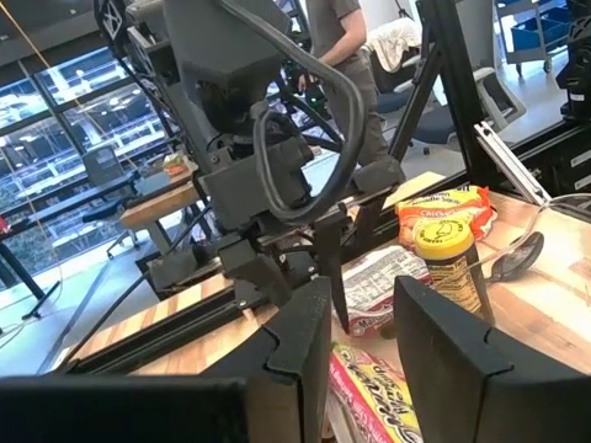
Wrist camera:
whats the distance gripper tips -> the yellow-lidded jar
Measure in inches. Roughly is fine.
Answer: 9 inches
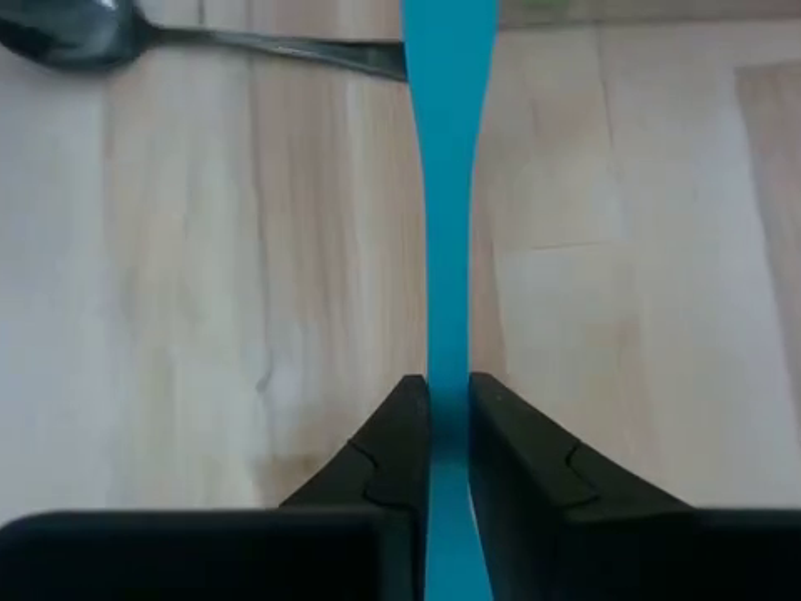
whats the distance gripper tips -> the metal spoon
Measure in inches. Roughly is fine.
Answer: 7 inches
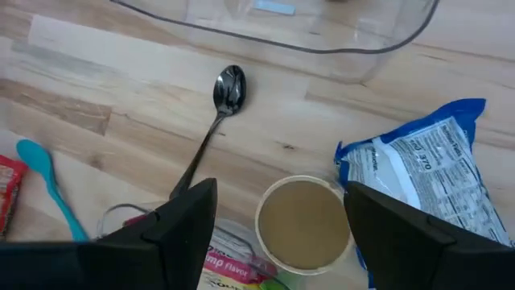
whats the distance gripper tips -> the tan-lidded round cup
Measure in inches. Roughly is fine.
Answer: 2 inches
